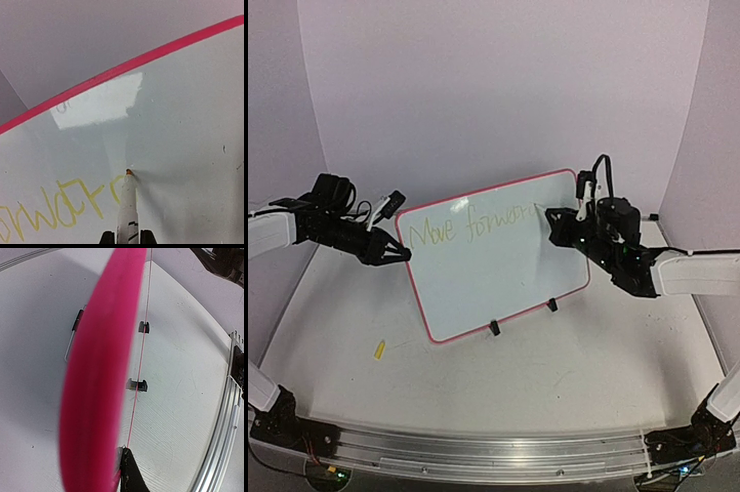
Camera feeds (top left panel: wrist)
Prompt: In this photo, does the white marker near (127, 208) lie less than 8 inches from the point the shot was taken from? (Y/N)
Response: Y

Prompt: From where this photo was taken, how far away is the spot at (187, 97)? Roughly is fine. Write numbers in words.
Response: five inches

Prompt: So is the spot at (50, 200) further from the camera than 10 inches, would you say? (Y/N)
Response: N

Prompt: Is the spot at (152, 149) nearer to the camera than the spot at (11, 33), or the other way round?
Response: the spot at (152, 149)

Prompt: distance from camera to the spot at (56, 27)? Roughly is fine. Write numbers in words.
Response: twenty-one inches

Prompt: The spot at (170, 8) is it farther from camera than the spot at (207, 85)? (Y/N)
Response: Y

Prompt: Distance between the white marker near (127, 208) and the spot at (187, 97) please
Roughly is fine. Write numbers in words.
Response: three inches

